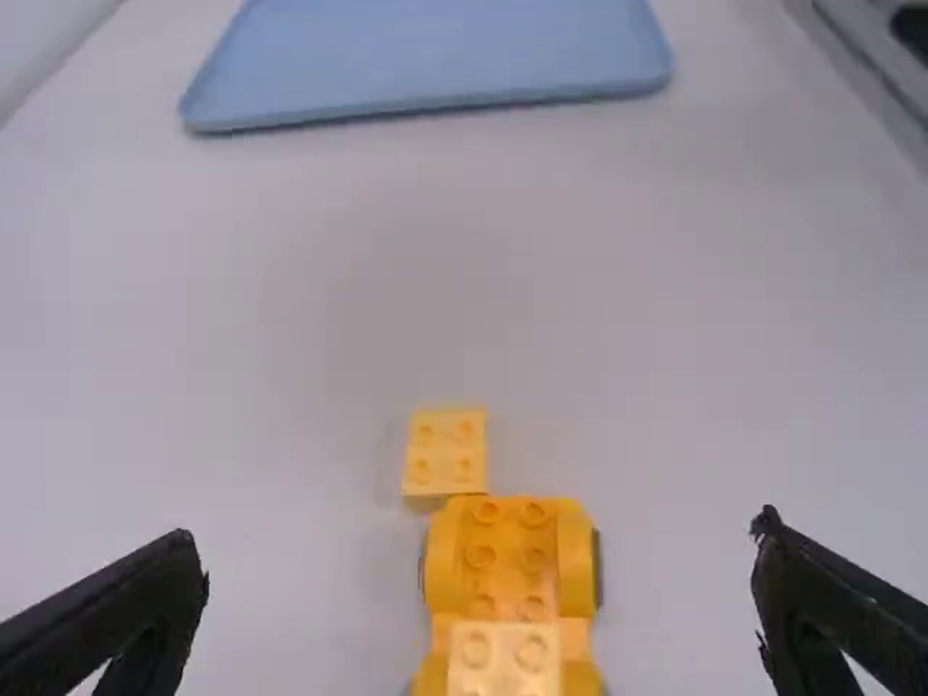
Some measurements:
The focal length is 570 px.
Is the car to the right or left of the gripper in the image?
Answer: right
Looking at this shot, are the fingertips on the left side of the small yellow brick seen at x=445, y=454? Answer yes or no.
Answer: no
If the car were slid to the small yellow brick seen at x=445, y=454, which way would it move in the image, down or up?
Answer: up
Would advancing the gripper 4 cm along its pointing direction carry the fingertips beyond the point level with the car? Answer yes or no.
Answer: no
